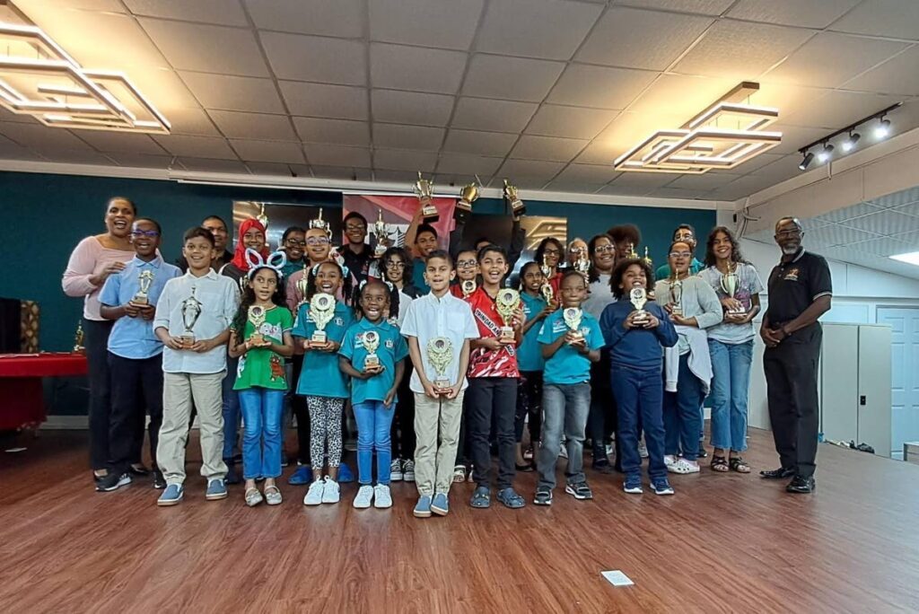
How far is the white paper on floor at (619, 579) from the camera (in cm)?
182.0
